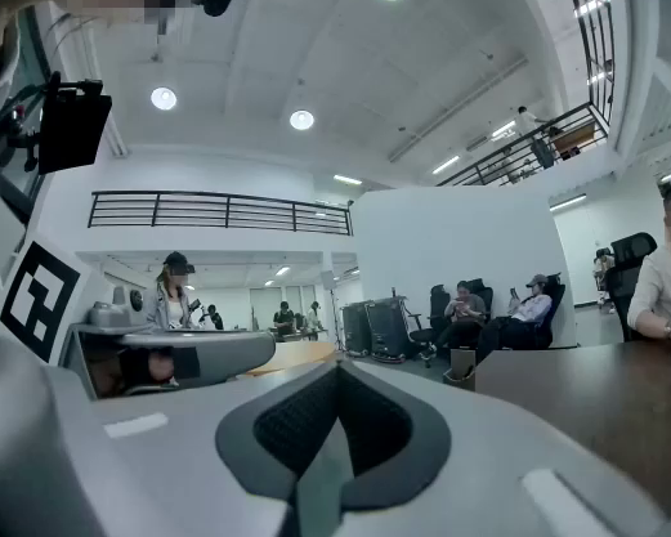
| the pen holder at pixel <463, 362> distance to camera | 1.7 ft. |
| point <320, 178> distance to camera | 20.5 ft. |
| point <406, 357> distance to camera | 10.0 ft. |
